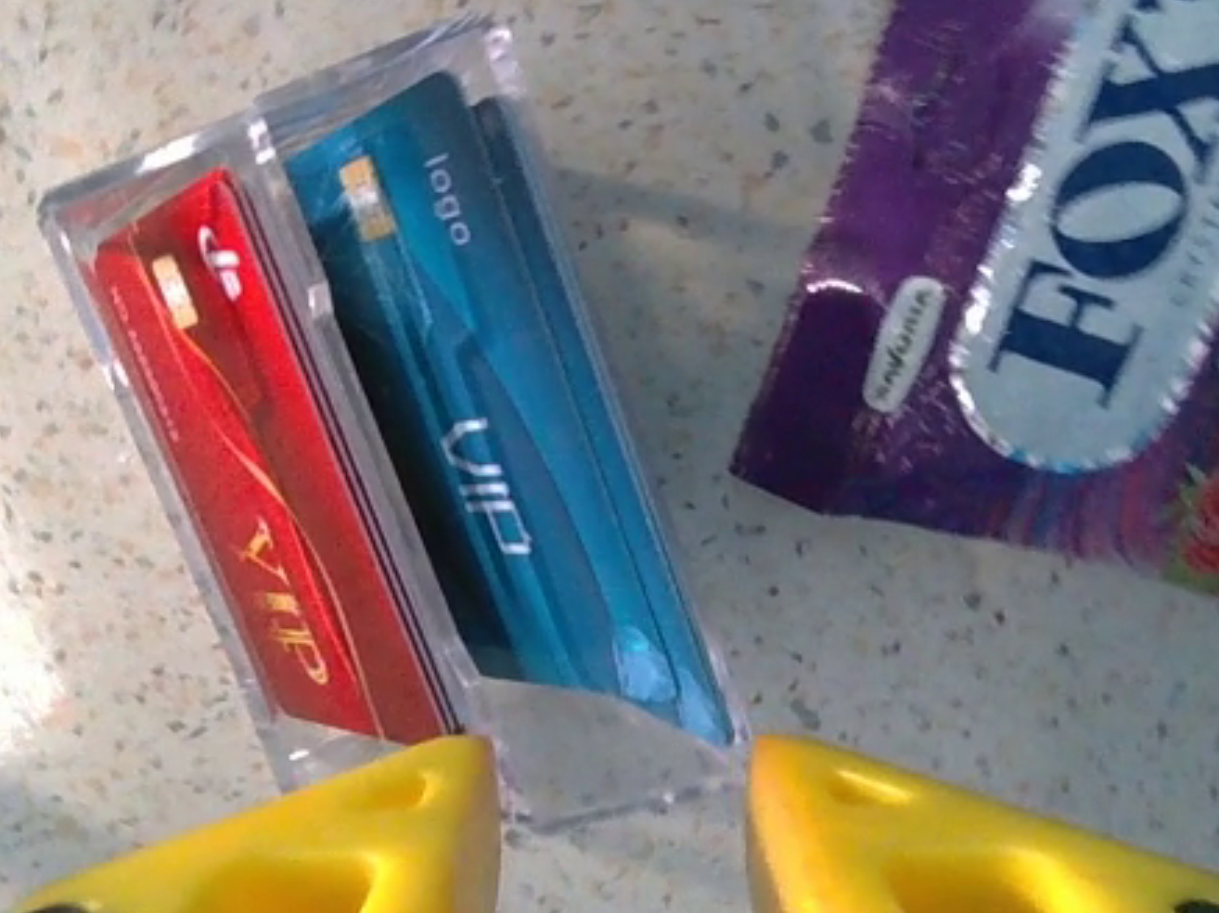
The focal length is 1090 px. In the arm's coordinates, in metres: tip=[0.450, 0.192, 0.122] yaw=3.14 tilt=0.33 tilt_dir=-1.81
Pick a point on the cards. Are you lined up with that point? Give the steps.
Cards: at (494, 446)
Going straight down, the gripper lands at: (587, 593)
Error right in the image ≈ -0.012 m
Error up in the image ≈ 0.019 m
Image right, in the arm's axes = (cos(yaw), sin(yaw)) = (cos(3.14), sin(3.14)) = (-1.000, 0.002)
Image up, in the arm's axes = (-sin(yaw), cos(yaw)) = (-0.002, -1.000)
Move = error right × image right + error up × image up = -0.012 × (-1.000, 0.002) + 0.019 × (-0.002, -1.000) = (0.012, -0.019) m
Goal = tip + move = (0.450, 0.192) + (0.012, -0.019) = (0.462, 0.173) m
Distance to move = √(0.012² + (-0.019)²) = 0.022 m
Lined up (within 0.02 m)? 0.022 ≥ 0.02, so no
